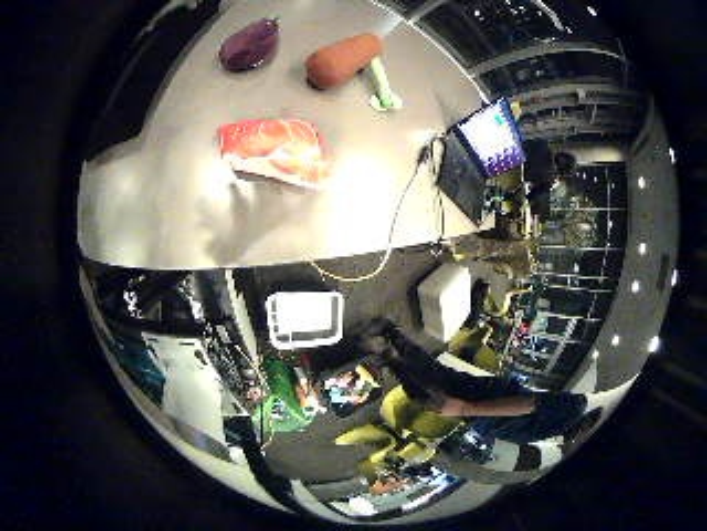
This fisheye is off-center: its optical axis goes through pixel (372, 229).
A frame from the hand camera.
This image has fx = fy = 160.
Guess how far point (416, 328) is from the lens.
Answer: ~1526 mm
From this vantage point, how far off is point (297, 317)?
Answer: ~767 mm
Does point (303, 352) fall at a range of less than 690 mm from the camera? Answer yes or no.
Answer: No
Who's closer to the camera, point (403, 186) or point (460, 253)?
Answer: Point (403, 186)
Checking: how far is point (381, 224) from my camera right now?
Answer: ~360 mm
